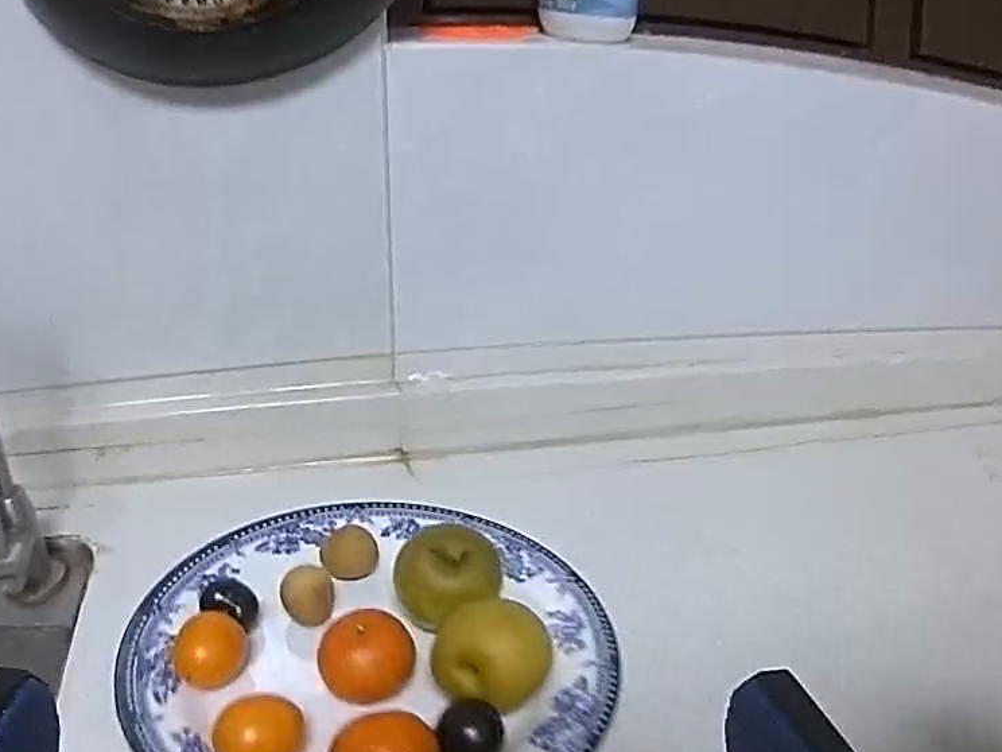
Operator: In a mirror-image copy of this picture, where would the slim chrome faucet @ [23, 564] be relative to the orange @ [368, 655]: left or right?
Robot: right
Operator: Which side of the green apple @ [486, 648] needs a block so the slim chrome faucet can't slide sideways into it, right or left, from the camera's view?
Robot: left
